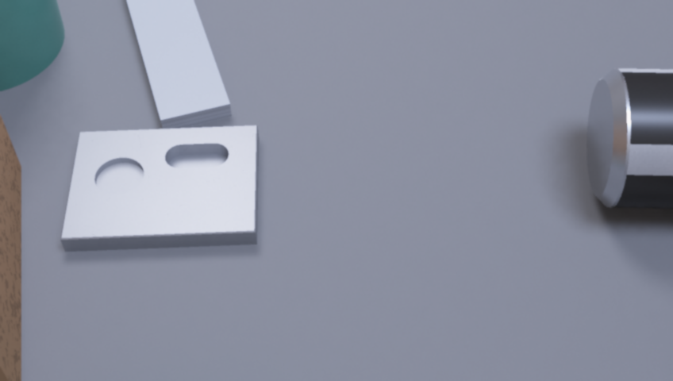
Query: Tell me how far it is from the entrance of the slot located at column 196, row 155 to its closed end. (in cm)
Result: 0.7
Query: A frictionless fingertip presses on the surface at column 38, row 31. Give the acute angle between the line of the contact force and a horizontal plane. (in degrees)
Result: 1
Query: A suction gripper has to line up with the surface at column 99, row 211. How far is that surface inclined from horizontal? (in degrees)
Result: 0
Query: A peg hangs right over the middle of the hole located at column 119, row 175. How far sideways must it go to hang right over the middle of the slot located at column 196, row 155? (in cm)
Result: 3.2
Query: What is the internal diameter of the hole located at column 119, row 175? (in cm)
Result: 2.0
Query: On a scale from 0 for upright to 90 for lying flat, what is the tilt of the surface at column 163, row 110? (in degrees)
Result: 89
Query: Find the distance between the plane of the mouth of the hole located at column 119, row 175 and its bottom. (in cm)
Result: 0.3
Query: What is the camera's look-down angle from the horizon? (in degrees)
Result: 51
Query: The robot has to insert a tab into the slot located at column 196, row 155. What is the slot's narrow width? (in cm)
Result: 1.3
